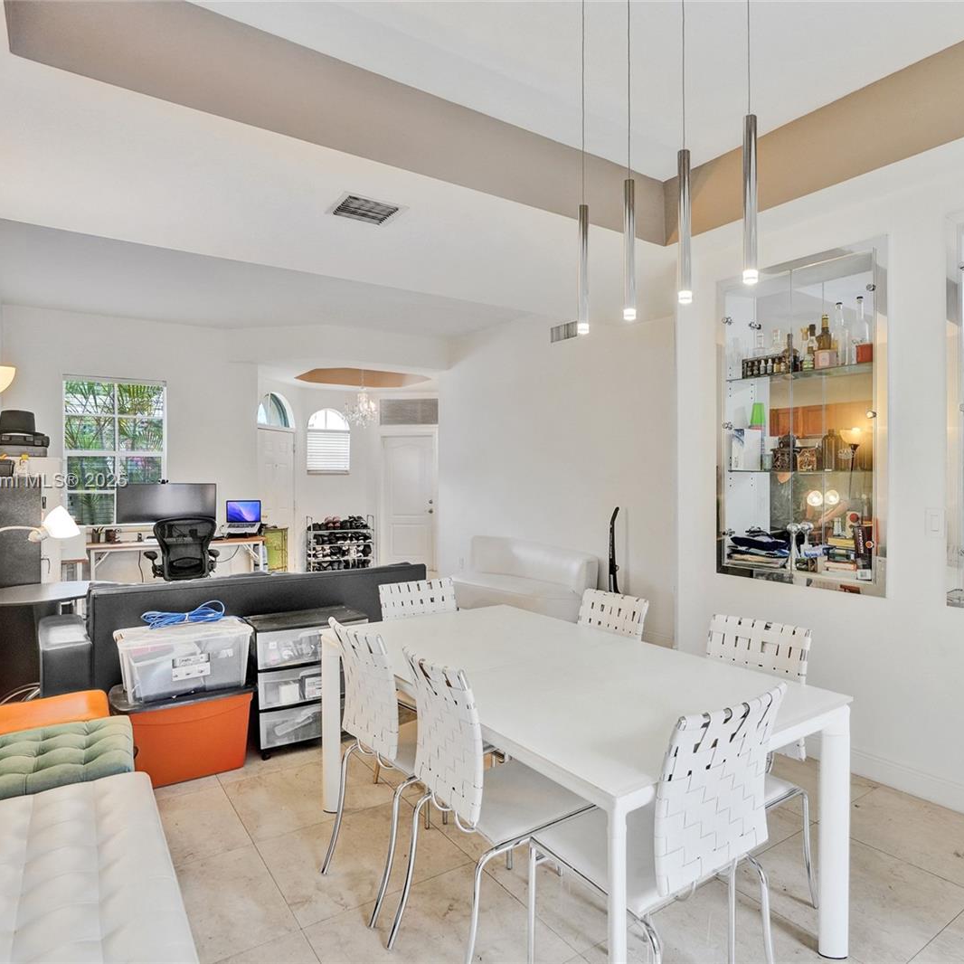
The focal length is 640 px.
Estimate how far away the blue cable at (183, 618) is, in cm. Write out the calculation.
Opposite edges: (143, 622), (225, 608)
Physical size ≈ 42.3 cm
Size in pixels = √((225 - 143)² + (622 - 608)²) = 83 px
Depth = focal length × physical size / size in pixels = 640 × 42.3 / 83 = 326.2 cm
